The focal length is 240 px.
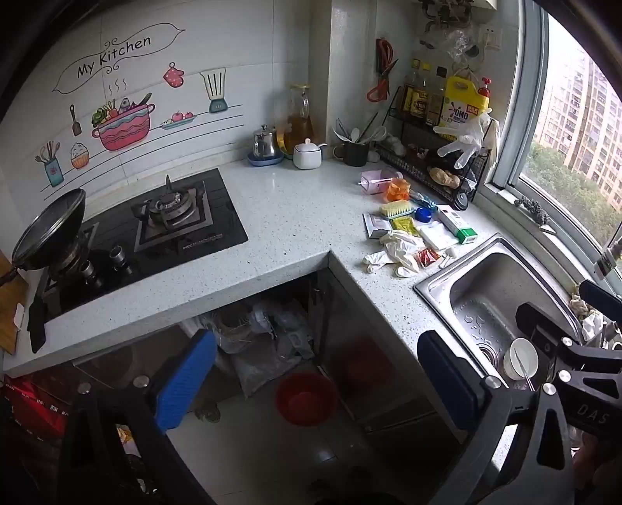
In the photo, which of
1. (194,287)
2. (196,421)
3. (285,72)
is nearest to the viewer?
(194,287)

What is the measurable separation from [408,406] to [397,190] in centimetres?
53.2

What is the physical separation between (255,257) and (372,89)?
2.308ft

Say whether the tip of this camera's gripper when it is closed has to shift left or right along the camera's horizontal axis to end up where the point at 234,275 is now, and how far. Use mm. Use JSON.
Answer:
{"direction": "left", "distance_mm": 148}

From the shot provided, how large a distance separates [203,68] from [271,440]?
142.9cm

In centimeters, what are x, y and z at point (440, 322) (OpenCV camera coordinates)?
(22.2, 10.9, 36.5)

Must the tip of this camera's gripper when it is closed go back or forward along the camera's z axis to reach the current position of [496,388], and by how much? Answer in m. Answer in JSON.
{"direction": "back", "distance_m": 0.075}

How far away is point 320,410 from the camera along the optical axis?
87.3 centimetres

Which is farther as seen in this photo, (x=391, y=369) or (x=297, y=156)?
(x=297, y=156)

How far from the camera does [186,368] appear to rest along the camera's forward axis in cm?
7.8

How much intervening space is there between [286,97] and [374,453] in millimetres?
1485

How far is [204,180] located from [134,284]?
0.425 meters

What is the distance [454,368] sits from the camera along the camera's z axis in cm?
7.2

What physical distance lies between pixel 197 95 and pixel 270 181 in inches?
16.26

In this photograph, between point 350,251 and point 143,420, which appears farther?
point 350,251

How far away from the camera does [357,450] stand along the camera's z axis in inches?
30.57

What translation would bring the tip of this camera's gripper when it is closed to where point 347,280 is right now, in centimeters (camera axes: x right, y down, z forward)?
(6.6, 0.3, 32.2)

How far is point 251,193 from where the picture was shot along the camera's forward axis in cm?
63.2

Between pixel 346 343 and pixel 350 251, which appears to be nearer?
pixel 350 251

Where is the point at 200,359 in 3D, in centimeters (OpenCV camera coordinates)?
(-5.0, 4.4, 9.1)

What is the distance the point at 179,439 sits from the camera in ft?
2.407

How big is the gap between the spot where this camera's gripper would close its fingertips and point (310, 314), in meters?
0.676

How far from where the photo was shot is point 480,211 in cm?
63.4

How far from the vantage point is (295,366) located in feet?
3.367

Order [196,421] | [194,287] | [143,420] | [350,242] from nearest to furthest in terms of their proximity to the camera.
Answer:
[143,420], [194,287], [350,242], [196,421]

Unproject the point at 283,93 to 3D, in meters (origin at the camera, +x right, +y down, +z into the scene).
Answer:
(-0.108, -0.606, 0.706)

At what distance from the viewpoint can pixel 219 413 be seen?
2.828 ft
